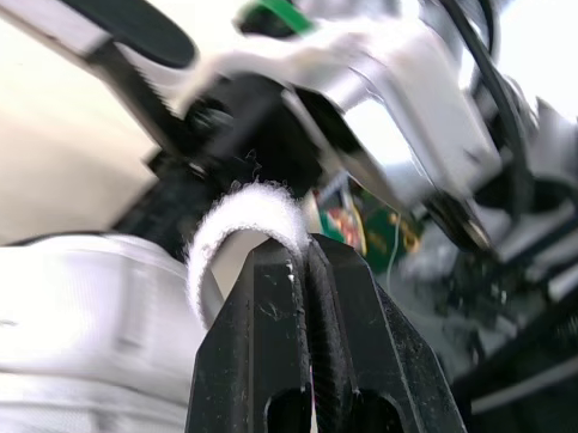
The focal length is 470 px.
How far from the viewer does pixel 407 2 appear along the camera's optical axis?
16.6 cm

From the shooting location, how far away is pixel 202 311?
110mm

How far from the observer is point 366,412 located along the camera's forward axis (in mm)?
59

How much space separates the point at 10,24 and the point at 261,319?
0.925 feet

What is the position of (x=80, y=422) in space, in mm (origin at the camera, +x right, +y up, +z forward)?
(-41, -40, 89)

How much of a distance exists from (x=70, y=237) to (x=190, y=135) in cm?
5.5

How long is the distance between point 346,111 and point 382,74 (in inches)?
0.45

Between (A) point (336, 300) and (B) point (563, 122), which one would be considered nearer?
(A) point (336, 300)

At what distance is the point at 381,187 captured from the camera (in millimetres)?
128

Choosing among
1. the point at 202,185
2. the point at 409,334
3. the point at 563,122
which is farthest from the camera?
the point at 563,122

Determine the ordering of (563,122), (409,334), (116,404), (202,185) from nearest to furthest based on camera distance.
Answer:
1. (409,334)
2. (116,404)
3. (202,185)
4. (563,122)

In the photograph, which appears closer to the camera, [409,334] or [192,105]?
[409,334]

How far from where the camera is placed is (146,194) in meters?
0.15

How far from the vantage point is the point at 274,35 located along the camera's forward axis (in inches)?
6.34

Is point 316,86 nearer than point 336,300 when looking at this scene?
No

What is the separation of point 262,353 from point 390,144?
72mm

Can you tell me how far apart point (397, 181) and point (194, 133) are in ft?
0.23

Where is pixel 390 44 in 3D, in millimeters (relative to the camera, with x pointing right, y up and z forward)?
(23, 39, 109)

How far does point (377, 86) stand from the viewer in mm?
109

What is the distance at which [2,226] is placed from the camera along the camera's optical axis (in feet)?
0.58

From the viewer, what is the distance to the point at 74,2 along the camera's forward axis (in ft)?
0.87

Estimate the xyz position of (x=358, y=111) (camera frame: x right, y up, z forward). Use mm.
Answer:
(16, 24, 112)

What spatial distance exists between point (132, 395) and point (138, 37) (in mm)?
252
